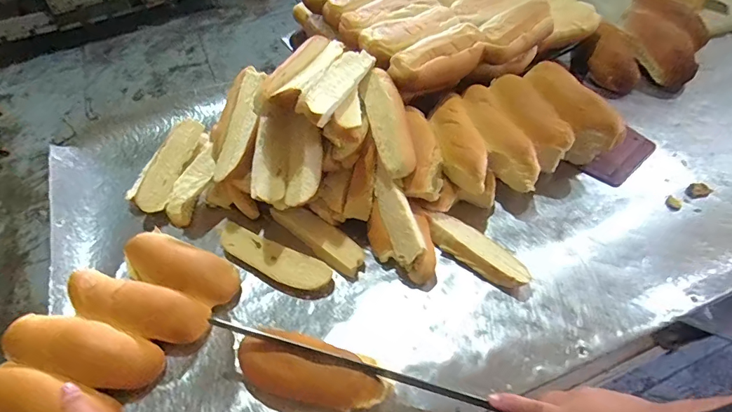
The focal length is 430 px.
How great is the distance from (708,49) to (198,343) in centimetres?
92.5

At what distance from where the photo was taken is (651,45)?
68.7cm

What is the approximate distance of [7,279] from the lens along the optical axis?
1505 mm

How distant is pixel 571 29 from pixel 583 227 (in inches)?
12.55

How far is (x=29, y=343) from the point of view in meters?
0.428

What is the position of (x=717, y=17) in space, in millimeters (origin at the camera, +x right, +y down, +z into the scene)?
(648, -348, 790)

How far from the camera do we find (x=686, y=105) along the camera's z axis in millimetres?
691

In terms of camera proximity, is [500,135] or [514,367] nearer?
[514,367]

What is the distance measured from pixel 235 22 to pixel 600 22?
7.054 feet

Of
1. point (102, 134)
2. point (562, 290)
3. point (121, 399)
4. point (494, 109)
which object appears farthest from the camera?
point (102, 134)

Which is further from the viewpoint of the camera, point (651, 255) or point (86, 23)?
point (86, 23)

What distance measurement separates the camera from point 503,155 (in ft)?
1.773

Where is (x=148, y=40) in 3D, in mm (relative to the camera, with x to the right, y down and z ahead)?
(-1174, -893, 2319)

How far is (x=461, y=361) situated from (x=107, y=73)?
92.70 inches

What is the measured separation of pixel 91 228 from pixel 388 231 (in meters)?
0.396

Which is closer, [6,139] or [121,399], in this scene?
[121,399]

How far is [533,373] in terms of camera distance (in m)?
0.451

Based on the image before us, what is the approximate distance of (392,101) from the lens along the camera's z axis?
520 mm

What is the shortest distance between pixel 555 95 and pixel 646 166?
177mm

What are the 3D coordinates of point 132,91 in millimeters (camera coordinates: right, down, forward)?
(-1128, -553, 2068)

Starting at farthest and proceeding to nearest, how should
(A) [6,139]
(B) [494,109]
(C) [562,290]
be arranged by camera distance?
(A) [6,139]
(B) [494,109]
(C) [562,290]

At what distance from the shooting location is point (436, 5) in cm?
62.4

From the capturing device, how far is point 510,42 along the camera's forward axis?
0.574m
